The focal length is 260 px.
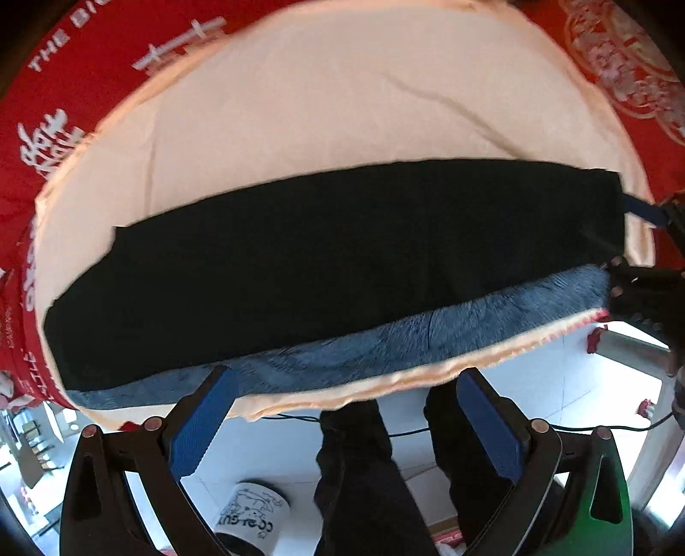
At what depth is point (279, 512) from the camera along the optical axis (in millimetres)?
648

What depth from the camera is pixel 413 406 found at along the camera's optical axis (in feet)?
2.215

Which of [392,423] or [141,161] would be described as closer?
[141,161]

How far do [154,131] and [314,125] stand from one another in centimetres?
23.3

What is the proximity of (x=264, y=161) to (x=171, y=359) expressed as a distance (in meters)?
0.184

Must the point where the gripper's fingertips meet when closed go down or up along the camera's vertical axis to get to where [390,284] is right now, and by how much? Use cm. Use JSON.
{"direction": "up", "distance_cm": 3.8}

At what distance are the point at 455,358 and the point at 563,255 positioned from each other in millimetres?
121

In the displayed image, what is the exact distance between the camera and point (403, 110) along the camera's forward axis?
7.71 inches

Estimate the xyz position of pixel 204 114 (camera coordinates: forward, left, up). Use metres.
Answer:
(0.221, 0.159, 0.201)

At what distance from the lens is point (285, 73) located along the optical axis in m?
0.202

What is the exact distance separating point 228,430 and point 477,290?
91.3cm

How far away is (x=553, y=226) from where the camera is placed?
0.513 ft

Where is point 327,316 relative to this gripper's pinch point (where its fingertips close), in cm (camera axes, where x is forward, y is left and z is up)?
(3.2, 1.0, 1.9)

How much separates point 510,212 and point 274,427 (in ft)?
2.732

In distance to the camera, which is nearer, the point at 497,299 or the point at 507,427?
the point at 507,427

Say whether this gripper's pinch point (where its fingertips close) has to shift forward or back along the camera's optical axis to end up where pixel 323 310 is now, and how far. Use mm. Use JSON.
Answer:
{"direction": "forward", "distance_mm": 32}

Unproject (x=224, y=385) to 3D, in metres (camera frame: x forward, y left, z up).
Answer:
(0.099, 0.051, -0.040)

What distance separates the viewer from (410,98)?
19.5cm

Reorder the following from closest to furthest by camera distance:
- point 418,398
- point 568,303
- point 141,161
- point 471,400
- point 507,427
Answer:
1. point 507,427
2. point 471,400
3. point 568,303
4. point 141,161
5. point 418,398

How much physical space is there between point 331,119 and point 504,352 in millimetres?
242

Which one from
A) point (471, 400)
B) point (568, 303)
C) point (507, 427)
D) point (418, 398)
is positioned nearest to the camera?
point (507, 427)

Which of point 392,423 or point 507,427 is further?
point 392,423

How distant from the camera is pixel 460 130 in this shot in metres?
0.192

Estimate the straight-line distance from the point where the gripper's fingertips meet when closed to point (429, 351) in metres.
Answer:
0.066

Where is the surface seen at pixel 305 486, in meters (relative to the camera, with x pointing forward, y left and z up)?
(0.736, 0.137, -0.689)

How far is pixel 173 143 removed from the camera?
0.229 m

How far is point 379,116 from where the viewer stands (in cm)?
19.7
